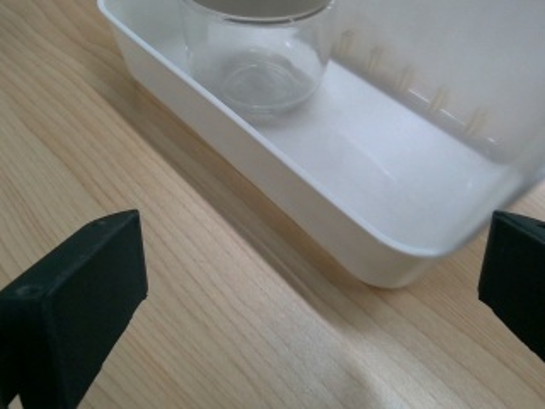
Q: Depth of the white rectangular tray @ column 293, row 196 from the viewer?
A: That's 6.1 inches.
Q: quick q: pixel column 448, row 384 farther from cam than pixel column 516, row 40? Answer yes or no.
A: no
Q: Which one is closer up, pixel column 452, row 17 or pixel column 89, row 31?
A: Pixel column 452, row 17 sits closer.
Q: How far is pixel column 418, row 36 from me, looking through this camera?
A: Close to 8.5 inches.
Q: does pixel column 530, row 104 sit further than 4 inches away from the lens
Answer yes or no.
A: yes
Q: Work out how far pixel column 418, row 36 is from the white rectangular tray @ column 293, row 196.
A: I get 5.4 inches.
